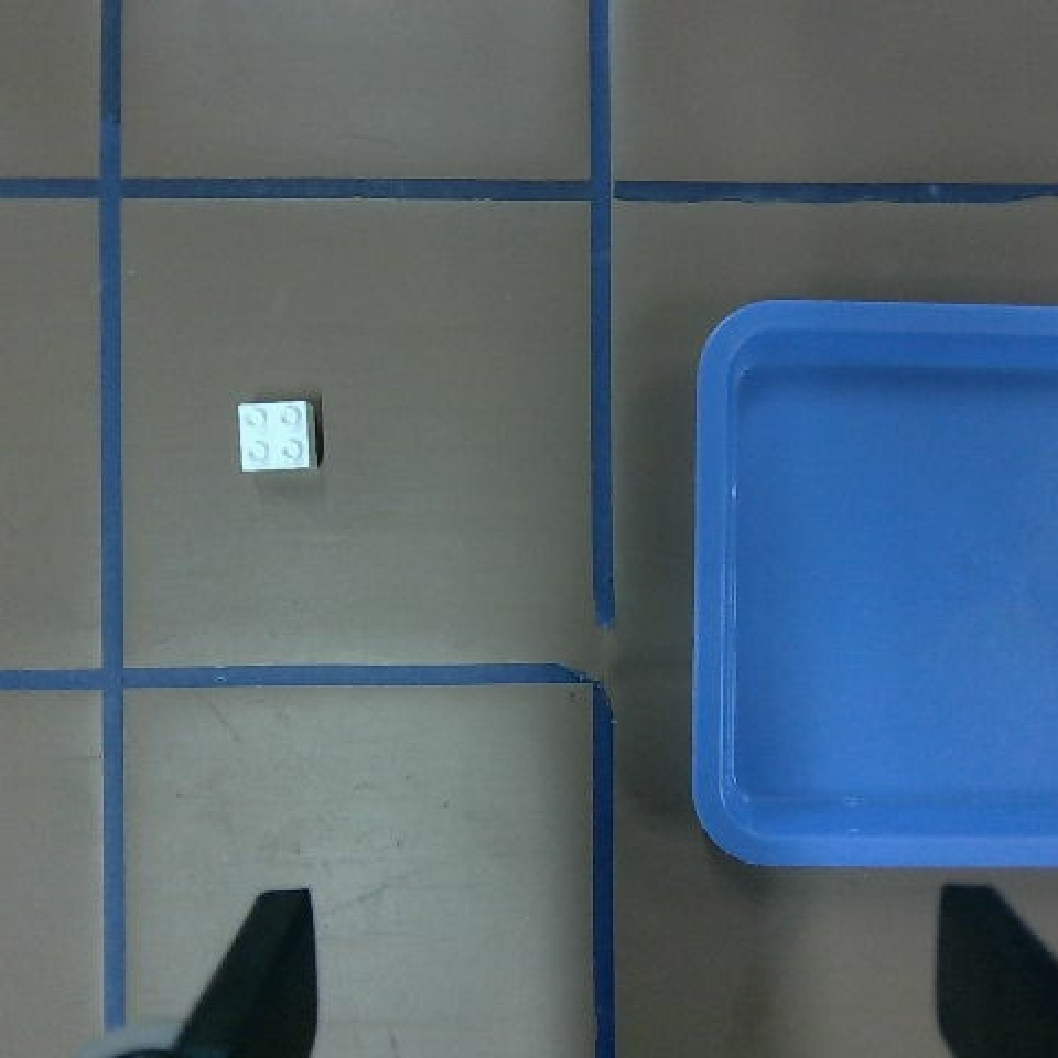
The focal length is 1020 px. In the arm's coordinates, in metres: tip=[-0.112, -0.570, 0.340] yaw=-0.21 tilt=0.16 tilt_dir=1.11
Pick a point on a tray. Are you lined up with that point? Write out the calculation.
Tray: pixel (975, 549)
Where the gripper would land: (557, 677)
Offset right in the picture: about 0.209 m
Offset up in the picture: about 0.059 m
Picture right, in the arm's axes = (cos(yaw), sin(yaw)) = (cos(-0.21), sin(-0.21)) = (0.978, -0.208)
Picture up, in the arm's axes = (-sin(yaw), cos(yaw)) = (0.208, 0.978)
Move = offset right * picture right + offset up * picture up = 0.209 * (0.978, -0.208) + 0.059 * (0.208, 0.978) = (0.217, 0.014) m
New position = tip + move = (-0.112, -0.570) + (0.217, 0.014) = (0.105, -0.556) m
Distance to move = sqrt(0.217^2 + 0.014^2) = 0.217 m
Lined up (within 0.02 m)? 0.217 >= 0.02, so no
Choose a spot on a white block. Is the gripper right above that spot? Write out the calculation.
White block: pixel (274, 430)
Where the gripper would land: (557, 677)
Offset right in the picture: about -0.134 m
Offset up in the picture: about 0.122 m
Picture right, in the arm's axes = (cos(yaw), sin(yaw)) = (cos(-0.21), sin(-0.21)) = (0.978, -0.208)
Picture up, in the arm's axes = (-sin(yaw), cos(yaw)) = (0.208, 0.978)
Move = offset right * picture right + offset up * picture up = -0.134 * (0.978, -0.208) + 0.122 * (0.208, 0.978) = (-0.106, 0.147) m
New position = tip + move = (-0.112, -0.570) + (-0.106, 0.147) = (-0.218, -0.423) m
Distance to move = sqrt((-0.106)^2 + 0.147^2) = 0.181 m
Lined up (within 0.02 m)? 0.181 >= 0.02, so no
